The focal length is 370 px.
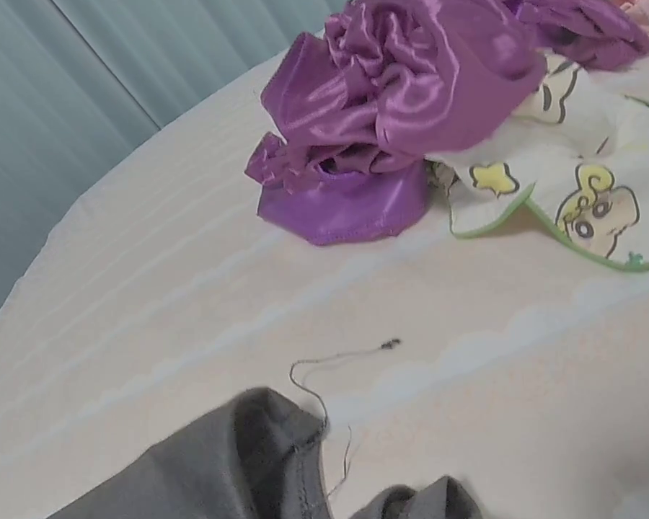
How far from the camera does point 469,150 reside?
0.504 feet

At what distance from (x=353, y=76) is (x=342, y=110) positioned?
0.067ft

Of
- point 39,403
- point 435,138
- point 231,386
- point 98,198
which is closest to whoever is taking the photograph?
point 435,138

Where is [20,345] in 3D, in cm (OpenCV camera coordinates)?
(-46.3, 10.1, 46.5)

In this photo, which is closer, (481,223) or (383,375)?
(383,375)

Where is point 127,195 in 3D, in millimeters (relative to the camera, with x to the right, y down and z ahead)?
(-373, -136, 686)

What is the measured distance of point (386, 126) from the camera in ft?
0.52

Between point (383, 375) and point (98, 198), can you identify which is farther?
point (98, 198)

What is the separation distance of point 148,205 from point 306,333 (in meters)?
0.44

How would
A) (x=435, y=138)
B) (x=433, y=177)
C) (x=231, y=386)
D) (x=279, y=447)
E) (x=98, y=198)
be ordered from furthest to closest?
(x=98, y=198), (x=433, y=177), (x=231, y=386), (x=435, y=138), (x=279, y=447)

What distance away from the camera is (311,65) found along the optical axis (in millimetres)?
226

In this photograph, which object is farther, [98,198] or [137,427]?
[98,198]

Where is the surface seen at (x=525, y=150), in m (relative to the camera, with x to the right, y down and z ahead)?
(0.083, -0.049, 0.148)

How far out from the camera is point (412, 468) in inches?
4.33

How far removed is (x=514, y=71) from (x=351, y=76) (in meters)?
0.08

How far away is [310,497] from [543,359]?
0.10 m

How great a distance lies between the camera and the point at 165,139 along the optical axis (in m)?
0.97

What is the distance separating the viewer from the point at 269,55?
53.99 inches

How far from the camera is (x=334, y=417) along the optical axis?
0.458 ft

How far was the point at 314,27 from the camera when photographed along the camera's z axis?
1329mm

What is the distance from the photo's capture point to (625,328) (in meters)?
0.11

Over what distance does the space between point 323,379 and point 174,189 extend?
17.27 inches

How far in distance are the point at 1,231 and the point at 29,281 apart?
1194mm
